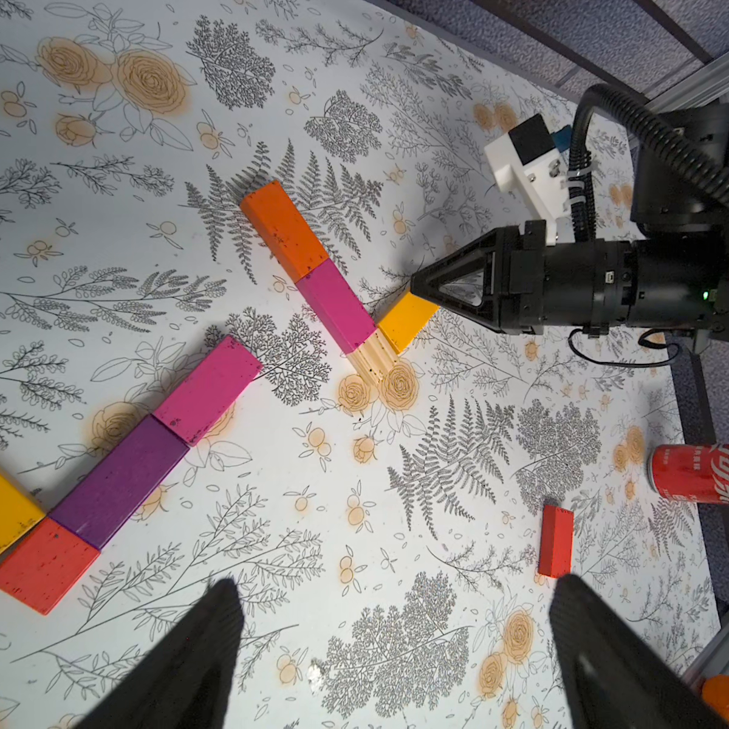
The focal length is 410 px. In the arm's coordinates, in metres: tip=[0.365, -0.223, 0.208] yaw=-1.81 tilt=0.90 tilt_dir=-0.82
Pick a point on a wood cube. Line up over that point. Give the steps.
Wood cube: pixel (372, 363)
Spot straight below the gripper: (215, 520)
Offset right in the picture ≈ 0.095 m
Offset up in the picture ≈ 0.099 m
Picture right, in the arm's axes = (cos(yaw), sin(yaw)) = (cos(-1.81), sin(-1.81)) = (-0.237, -0.972)
Picture up, in the arm's axes = (-sin(yaw), cos(yaw)) = (0.972, -0.237)
Move = offset right × picture right + offset up × picture up = 0.095 × (-0.237, -0.972) + 0.099 × (0.972, -0.237) = (0.074, -0.116) m
Target = tip + move = (0.365, -0.223) + (0.074, -0.116) = (0.439, -0.339) m
Length of the move = √(0.074² + (-0.116)²) = 0.138 m
Lined up to begin with (within 0.02 m)? 0.138 ≥ 0.02, so no
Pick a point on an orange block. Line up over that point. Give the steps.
Orange block: pixel (287, 229)
Spot straight below the gripper: (215, 520)
Offset right in the picture ≈ 0.024 m
Offset up in the picture ≈ 0.178 m
Picture right, in the arm's axes = (cos(yaw), sin(yaw)) = (cos(-1.81), sin(-1.81)) = (-0.237, -0.972)
Picture up, in the arm's axes = (-sin(yaw), cos(yaw)) = (0.972, -0.237)
Move = offset right × picture right + offset up × picture up = 0.024 × (-0.237, -0.972) + 0.178 × (0.972, -0.237) = (0.167, -0.066) m
Target = tip + move = (0.365, -0.223) + (0.167, -0.066) = (0.532, -0.289) m
Length of the move = √(0.167² + (-0.066)²) = 0.180 m
Lined up to begin with (within 0.02 m)? 0.180 ≥ 0.02, so no
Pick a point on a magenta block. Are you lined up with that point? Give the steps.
Magenta block: pixel (336, 308)
Spot straight below the gripper: (215, 520)
Offset right in the picture ≈ 0.065 m
Offset up in the picture ≈ 0.132 m
Picture right, in the arm's axes = (cos(yaw), sin(yaw)) = (cos(-1.81), sin(-1.81)) = (-0.237, -0.972)
Picture up, in the arm's axes = (-sin(yaw), cos(yaw)) = (0.972, -0.237)
Move = offset right × picture right + offset up × picture up = 0.065 × (-0.237, -0.972) + 0.132 × (0.972, -0.237) = (0.113, -0.094) m
Target = tip + move = (0.365, -0.223) + (0.113, -0.094) = (0.478, -0.317) m
Length of the move = √(0.113² + (-0.094)²) = 0.147 m
Lined up (within 0.02 m)? 0.147 ≥ 0.02, so no
